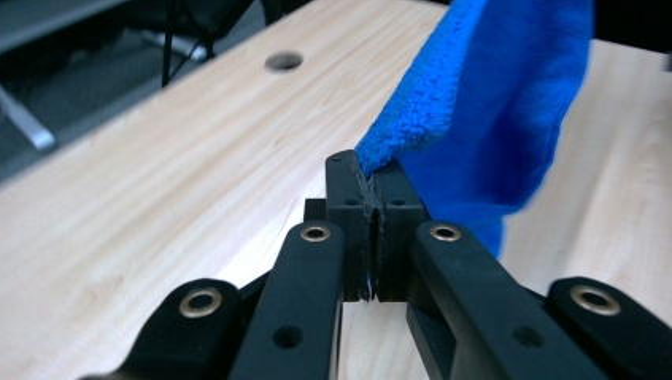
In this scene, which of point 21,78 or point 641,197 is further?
point 21,78

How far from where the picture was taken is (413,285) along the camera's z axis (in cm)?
8.3

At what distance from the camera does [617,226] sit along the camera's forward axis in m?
0.265

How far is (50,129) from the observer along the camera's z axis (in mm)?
1445

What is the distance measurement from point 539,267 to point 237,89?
1.168ft

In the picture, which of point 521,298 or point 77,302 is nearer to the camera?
point 521,298

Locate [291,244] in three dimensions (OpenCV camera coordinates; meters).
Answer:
(-0.010, 0.012, 0.074)

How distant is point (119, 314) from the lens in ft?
0.787

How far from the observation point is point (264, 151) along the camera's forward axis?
339mm

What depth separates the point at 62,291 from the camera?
25.3 centimetres

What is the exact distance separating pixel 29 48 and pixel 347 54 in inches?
76.93

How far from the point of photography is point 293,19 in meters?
0.522

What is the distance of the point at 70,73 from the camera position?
1725 millimetres

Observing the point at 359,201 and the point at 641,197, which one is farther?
the point at 641,197

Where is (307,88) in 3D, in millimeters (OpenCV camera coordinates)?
(-34, -119, 404)

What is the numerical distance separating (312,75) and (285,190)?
0.183 metres

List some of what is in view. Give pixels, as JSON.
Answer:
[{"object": "blue cloth", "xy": [491, 118]}]

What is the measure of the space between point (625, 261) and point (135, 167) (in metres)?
0.419
